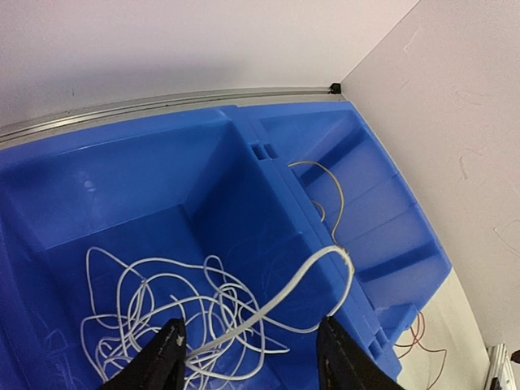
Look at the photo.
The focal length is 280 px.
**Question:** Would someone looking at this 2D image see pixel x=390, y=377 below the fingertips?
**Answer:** yes

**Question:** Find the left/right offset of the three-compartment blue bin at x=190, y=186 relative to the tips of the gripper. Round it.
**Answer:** left 5 centimeters

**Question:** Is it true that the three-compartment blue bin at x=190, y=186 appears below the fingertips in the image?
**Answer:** no

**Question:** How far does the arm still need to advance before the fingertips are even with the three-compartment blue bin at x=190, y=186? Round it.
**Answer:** 13 centimeters

